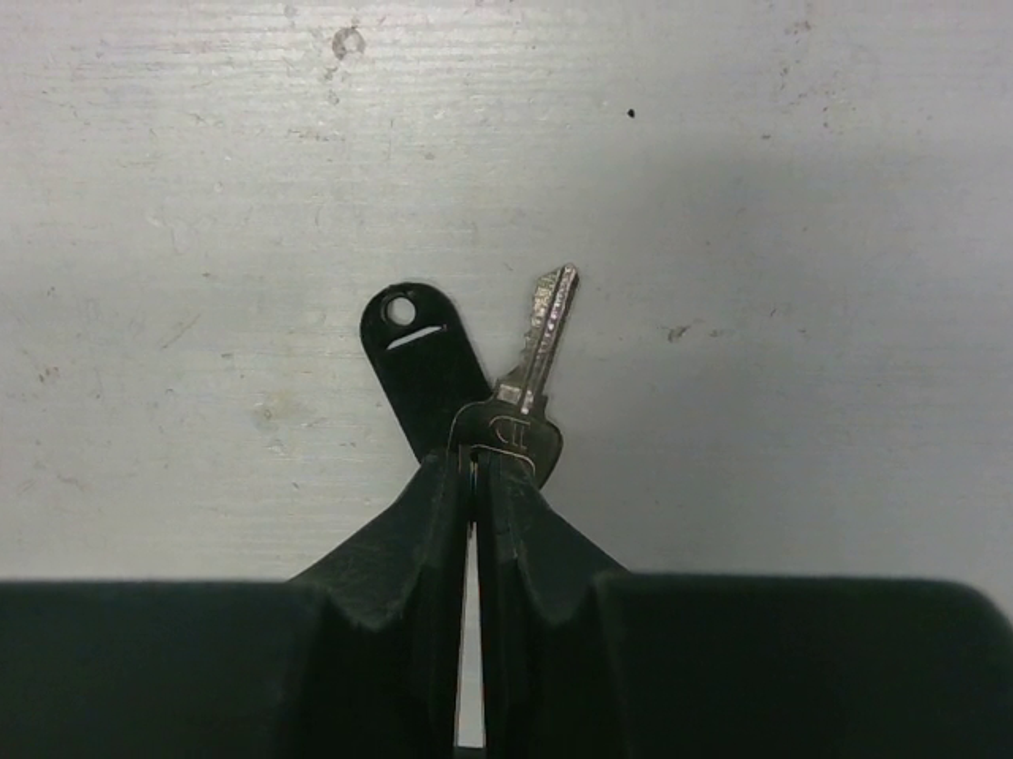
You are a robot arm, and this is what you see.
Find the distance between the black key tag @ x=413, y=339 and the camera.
0.151 m
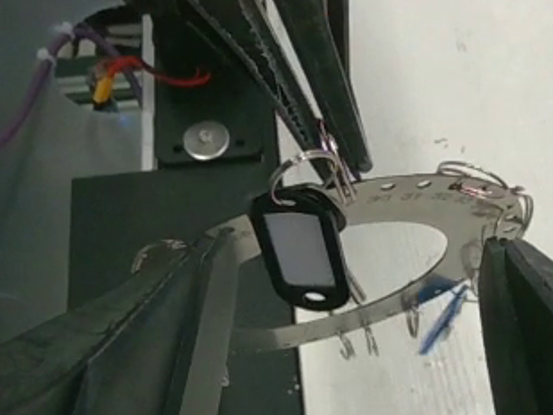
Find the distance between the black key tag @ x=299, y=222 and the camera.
0.193 m
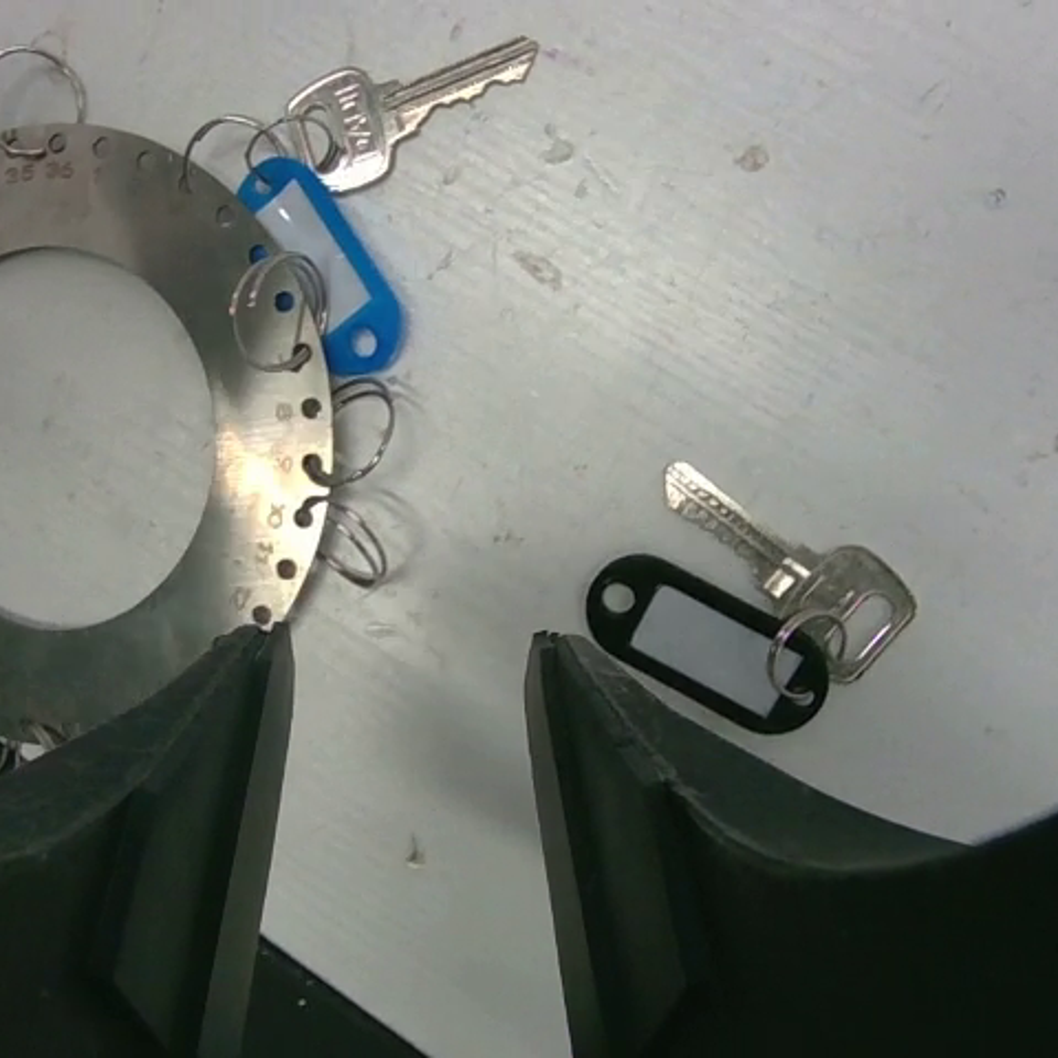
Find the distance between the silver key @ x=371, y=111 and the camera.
0.197 m
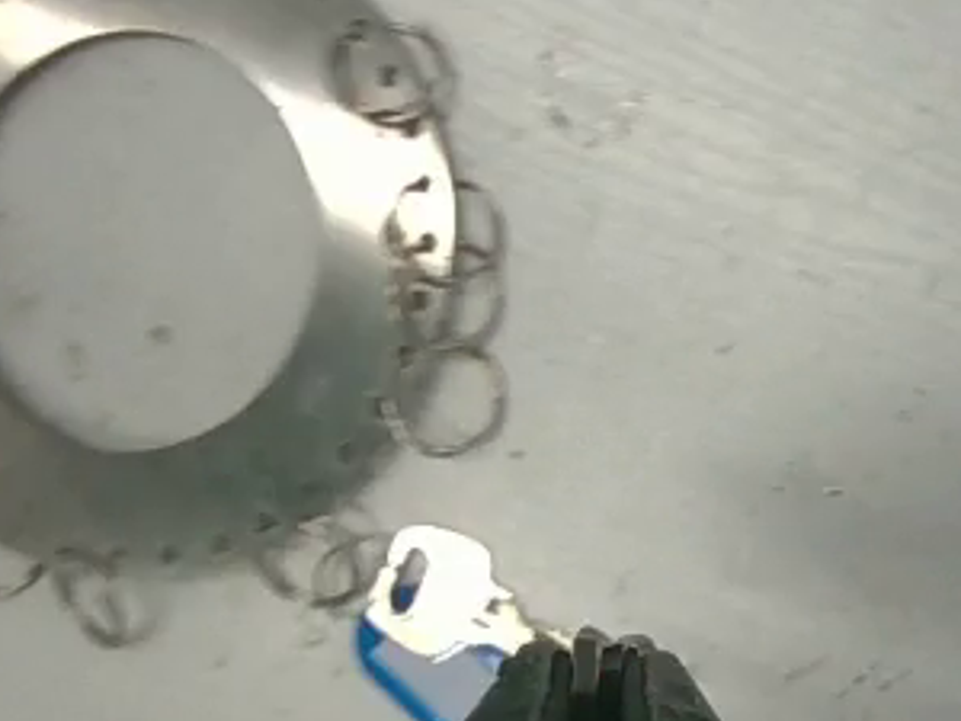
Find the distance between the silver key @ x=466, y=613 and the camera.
0.286 m
